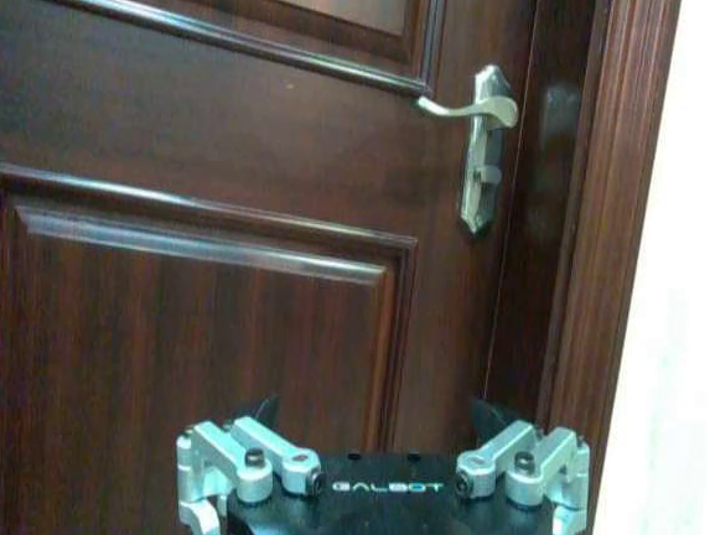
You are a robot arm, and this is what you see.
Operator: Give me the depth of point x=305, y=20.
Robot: I'd estimate 42.5 cm.
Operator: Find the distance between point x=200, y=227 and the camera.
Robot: 42.3 cm, roughly.
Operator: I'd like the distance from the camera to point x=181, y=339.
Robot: The camera is 43.0 cm from point x=181, y=339.
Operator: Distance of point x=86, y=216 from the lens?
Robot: The camera is 39.8 cm from point x=86, y=216.
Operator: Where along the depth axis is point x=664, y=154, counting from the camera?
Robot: It's 42.4 cm away.
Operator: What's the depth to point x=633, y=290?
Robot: 43.1 cm.
